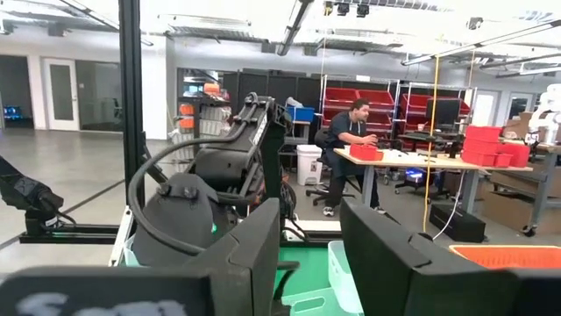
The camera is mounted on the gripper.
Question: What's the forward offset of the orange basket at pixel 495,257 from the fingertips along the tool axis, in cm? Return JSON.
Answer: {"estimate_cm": 18.5}

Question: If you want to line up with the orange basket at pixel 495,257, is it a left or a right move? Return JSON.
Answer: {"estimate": "right"}

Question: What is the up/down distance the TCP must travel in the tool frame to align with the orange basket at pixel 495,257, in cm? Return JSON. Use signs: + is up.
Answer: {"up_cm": -17.7}

